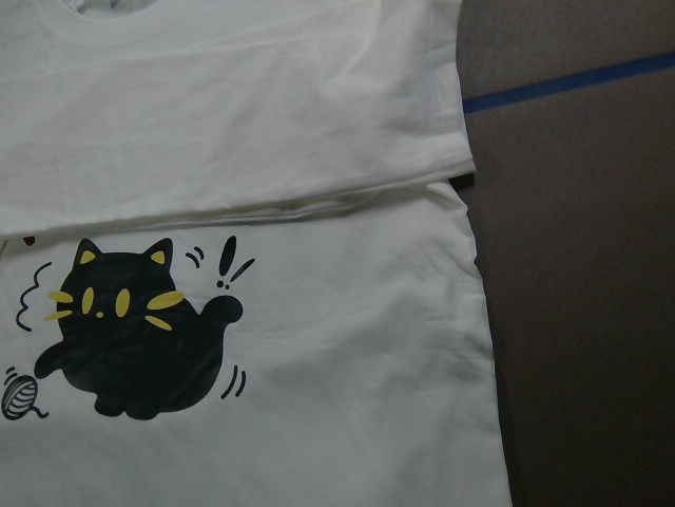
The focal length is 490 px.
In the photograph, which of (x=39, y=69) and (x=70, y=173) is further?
(x=39, y=69)

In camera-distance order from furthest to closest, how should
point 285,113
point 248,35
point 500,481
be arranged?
point 248,35, point 285,113, point 500,481

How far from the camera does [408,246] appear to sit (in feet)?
0.984

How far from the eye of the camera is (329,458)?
28.3 centimetres

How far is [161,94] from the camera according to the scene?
1.226ft

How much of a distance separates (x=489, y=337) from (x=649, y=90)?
17.4 cm

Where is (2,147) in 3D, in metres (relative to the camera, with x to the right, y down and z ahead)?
(-0.278, -0.086, 0.401)

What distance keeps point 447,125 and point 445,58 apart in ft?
0.162

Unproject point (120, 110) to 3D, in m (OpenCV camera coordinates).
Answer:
(-0.170, -0.110, 0.379)

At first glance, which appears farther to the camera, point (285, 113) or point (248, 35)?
point (248, 35)

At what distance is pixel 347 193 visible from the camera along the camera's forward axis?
0.319 metres

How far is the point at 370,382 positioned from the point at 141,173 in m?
0.223

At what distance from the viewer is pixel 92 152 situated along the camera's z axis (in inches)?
14.76

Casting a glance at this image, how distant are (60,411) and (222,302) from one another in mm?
136

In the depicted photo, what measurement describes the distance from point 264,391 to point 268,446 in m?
0.032

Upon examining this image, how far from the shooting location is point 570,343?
0.874ft

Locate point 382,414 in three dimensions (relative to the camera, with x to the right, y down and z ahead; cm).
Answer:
(2.5, 9.4, 28.2)

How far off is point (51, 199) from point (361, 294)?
0.831ft

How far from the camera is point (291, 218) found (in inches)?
12.75

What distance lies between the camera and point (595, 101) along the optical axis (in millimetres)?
293

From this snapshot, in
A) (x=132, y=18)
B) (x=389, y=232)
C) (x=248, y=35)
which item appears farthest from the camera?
(x=132, y=18)

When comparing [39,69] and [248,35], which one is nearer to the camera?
[248,35]

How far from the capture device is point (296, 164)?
33.1cm
